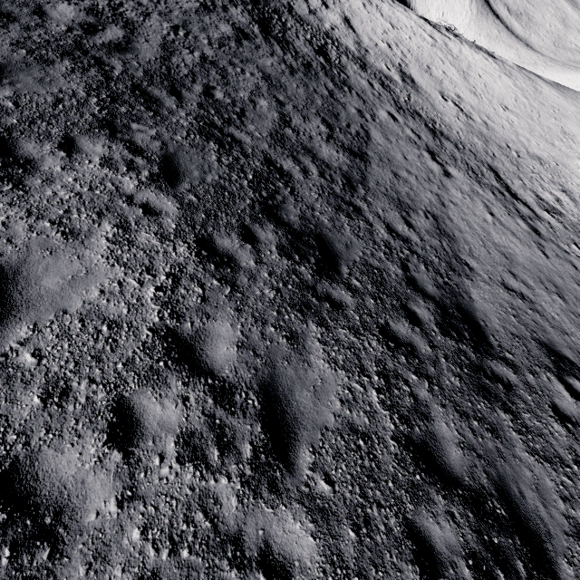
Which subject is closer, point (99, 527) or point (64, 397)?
point (99, 527)

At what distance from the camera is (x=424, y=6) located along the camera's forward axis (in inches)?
2955

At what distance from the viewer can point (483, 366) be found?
645 cm

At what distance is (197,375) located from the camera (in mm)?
4164

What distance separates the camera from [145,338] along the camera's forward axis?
424 cm

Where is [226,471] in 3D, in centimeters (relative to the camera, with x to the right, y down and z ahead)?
(-79, 225, 360)

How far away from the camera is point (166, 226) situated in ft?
18.4

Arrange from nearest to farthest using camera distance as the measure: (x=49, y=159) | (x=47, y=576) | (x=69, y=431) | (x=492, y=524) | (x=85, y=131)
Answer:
(x=47, y=576) < (x=69, y=431) < (x=492, y=524) < (x=49, y=159) < (x=85, y=131)

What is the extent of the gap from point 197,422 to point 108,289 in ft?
8.08

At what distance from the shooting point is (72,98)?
686cm

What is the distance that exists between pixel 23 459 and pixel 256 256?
4.40 m

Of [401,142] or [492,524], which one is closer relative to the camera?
[492,524]

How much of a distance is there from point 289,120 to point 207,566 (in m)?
11.9

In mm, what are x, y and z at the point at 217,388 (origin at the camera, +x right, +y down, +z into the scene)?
(-1033, 1409, 4156)

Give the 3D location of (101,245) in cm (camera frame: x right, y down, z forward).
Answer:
(-319, -76, 491)

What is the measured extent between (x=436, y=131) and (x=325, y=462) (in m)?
19.0

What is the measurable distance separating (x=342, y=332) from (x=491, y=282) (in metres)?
6.37

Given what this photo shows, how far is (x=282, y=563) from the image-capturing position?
3.22 m

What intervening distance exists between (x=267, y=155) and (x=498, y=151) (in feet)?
56.6

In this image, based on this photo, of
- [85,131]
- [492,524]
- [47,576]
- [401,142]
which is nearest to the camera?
[47,576]

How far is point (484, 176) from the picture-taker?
50.2 feet

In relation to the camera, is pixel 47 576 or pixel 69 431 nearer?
pixel 47 576

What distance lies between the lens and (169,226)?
222 inches
